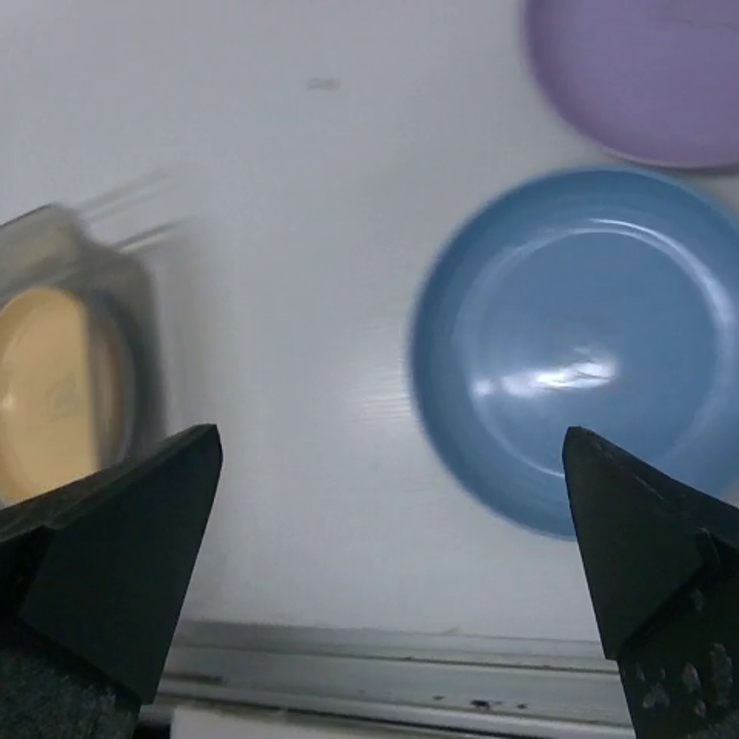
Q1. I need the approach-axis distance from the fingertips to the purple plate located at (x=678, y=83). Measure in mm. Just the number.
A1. 245

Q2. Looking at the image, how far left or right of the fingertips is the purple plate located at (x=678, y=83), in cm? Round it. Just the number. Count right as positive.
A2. 15

